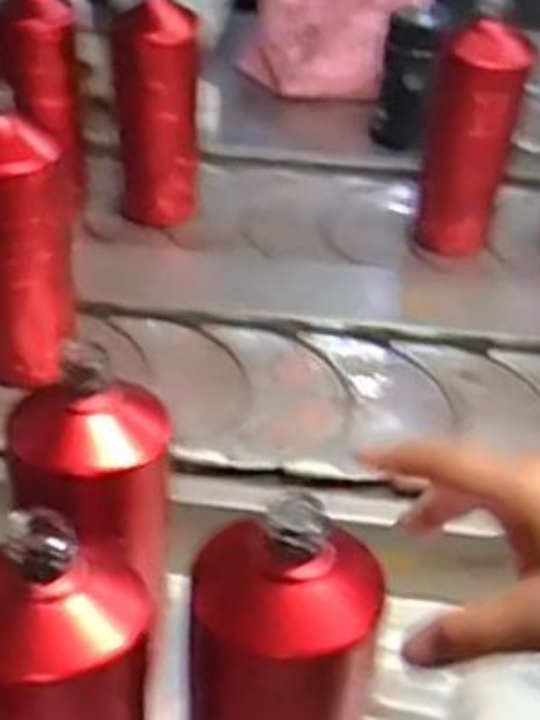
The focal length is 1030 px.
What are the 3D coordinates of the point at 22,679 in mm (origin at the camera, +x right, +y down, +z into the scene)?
(-94, 121, 376)

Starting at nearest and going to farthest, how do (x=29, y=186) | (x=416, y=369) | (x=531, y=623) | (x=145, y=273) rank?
(x=531, y=623), (x=29, y=186), (x=416, y=369), (x=145, y=273)

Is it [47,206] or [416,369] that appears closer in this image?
[47,206]

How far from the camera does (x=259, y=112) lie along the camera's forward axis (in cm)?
132.2

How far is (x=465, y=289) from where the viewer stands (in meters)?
0.92

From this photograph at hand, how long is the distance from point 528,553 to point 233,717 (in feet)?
0.49

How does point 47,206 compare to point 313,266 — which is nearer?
point 47,206

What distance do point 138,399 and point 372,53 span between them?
81.6 cm

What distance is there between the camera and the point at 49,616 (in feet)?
1.27

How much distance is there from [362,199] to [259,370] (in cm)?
28.2

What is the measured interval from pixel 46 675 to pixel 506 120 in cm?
64.2

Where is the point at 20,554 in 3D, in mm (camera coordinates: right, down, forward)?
(-93, 73, 377)

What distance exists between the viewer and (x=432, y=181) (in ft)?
3.06

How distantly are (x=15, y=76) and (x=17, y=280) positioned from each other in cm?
27.9

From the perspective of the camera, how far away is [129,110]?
3.019 feet

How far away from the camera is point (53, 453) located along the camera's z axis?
18.79 inches

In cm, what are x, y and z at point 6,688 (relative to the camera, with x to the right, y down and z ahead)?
(-10.0, 12.5, 37.6)

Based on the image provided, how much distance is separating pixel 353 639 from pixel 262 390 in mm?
384

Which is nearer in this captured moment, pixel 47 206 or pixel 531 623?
pixel 531 623

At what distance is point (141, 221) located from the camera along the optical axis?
0.96 m

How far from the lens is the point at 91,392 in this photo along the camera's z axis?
0.48 metres

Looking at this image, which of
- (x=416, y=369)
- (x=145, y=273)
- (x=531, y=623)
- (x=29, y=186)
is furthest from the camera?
(x=145, y=273)

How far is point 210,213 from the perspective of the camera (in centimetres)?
96.7
